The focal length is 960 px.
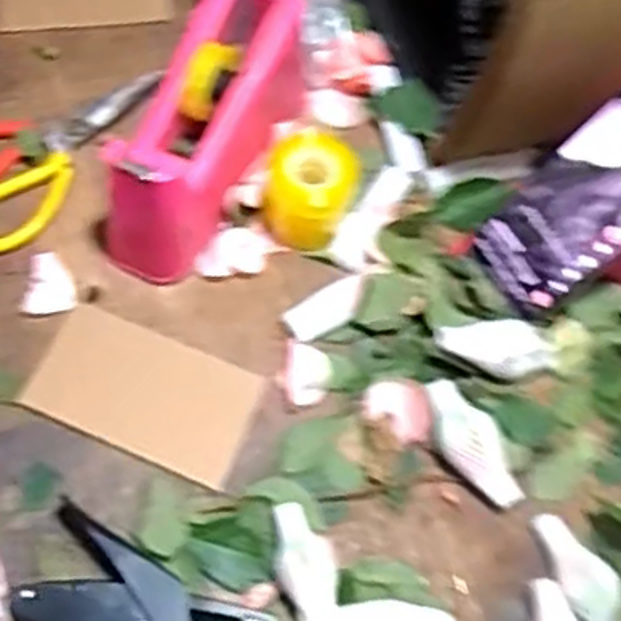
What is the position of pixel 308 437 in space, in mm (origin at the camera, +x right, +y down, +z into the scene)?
(-2, 79, 613)

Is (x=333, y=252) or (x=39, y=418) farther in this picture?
(x=333, y=252)

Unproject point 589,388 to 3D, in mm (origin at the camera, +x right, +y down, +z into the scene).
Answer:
(180, 49, 648)

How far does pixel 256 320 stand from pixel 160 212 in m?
0.098

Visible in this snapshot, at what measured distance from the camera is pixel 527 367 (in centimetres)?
62.7

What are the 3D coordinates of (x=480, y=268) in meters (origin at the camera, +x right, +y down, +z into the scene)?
(0.116, -0.030, 0.668)

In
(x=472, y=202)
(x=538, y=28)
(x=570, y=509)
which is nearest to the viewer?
(x=538, y=28)

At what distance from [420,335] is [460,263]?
0.060 meters

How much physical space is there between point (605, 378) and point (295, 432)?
0.206m

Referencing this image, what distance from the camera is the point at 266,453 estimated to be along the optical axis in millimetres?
611

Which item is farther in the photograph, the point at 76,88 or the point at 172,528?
the point at 76,88

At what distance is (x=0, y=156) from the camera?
687mm

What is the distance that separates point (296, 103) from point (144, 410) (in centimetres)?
26.9

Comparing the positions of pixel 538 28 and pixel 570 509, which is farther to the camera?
pixel 570 509

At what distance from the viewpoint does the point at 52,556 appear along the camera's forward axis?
569 mm

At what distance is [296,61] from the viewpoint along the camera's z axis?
0.721 metres

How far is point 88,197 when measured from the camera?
2.236 ft

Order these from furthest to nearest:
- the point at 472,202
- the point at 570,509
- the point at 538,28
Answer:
the point at 472,202
the point at 570,509
the point at 538,28

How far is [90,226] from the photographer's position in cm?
67.2

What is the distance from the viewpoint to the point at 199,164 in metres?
0.630

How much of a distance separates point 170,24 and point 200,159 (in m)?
0.185

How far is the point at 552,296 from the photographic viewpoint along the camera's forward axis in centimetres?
64.8

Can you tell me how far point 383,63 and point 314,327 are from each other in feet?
0.742
